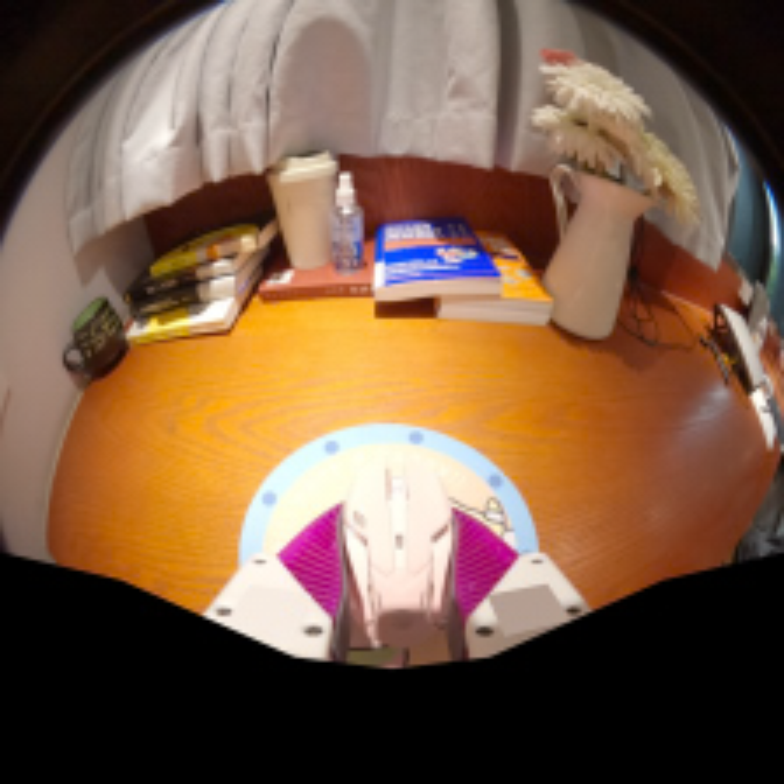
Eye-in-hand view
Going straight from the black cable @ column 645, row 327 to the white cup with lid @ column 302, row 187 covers 22 inches.
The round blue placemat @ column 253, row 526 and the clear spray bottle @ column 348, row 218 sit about 13 inches from each other.
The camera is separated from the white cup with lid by 11 inches.
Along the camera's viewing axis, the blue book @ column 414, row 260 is 14 inches out.
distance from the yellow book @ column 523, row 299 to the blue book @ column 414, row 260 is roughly 5 inches
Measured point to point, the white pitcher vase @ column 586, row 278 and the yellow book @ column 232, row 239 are 18 inches apart.
